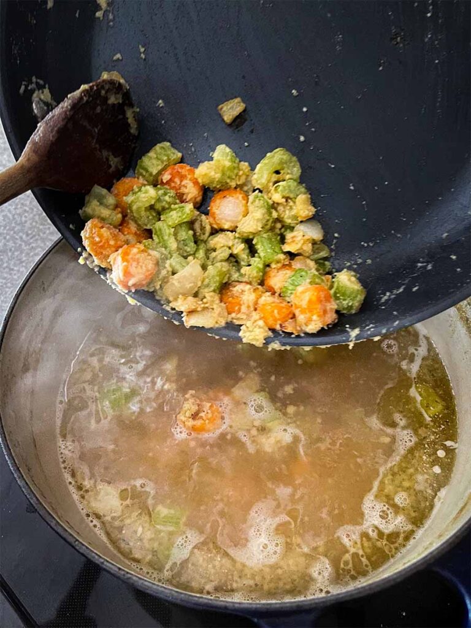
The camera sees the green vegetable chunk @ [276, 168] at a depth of 15.5 in.
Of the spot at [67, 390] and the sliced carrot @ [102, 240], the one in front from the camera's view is the sliced carrot @ [102, 240].
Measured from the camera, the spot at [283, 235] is 16.0 in away.
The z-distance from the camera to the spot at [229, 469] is 16.9 in.
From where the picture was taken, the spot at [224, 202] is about 15.8 in away.
